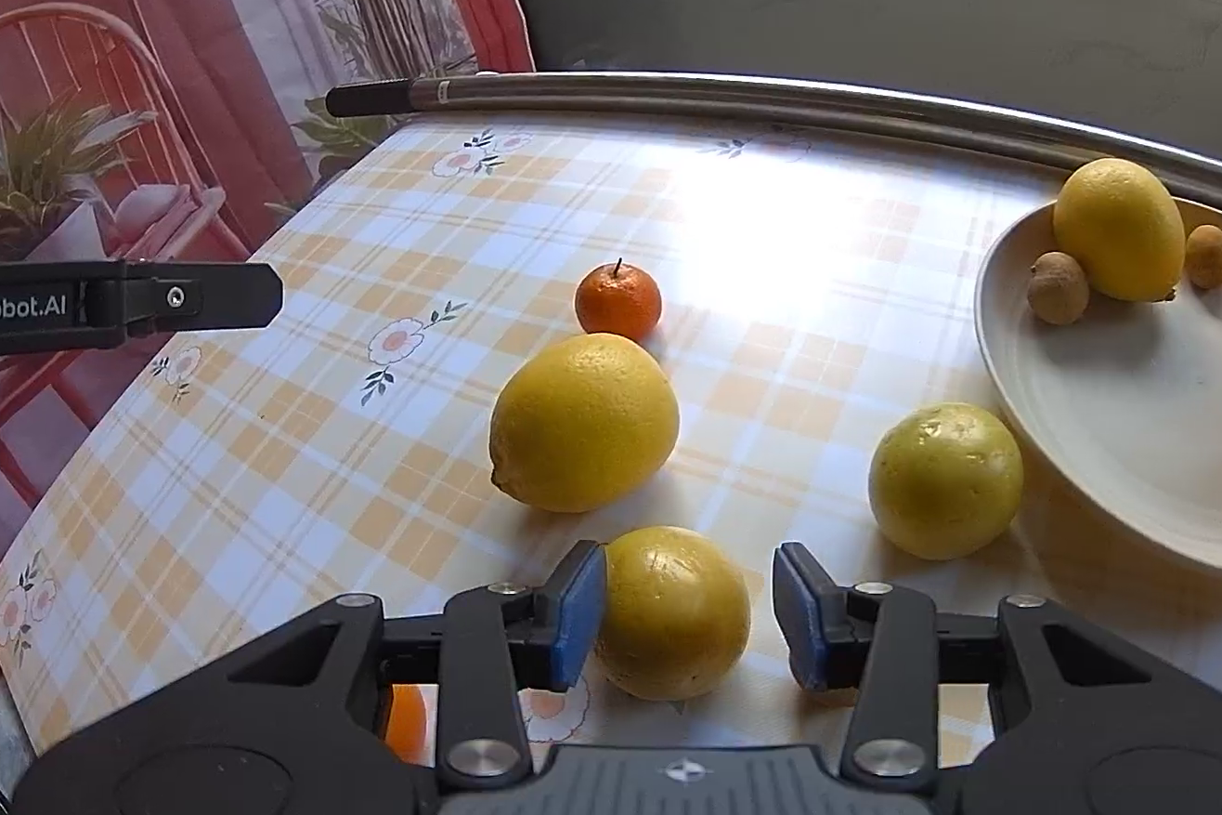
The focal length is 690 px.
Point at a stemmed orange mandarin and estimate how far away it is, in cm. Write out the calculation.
Location: (617, 302)
Opposite edges: (576, 291), (662, 308)
Size in the image = √((662 − 576)² + (308 − 291)²) = 88 px
Physical size ≈ 3.6 cm
Depth = focal length × physical size / size in the image = 690 × 3.6 / 88 = 28.2 cm
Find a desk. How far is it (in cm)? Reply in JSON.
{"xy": [254, 426], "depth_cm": 29.4}
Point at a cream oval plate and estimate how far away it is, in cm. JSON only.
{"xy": [1154, 509], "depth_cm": 19.0}
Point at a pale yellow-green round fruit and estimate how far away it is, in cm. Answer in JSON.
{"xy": [946, 481], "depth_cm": 17.8}
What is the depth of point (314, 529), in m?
0.25
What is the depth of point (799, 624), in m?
0.11
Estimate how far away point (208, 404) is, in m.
0.31
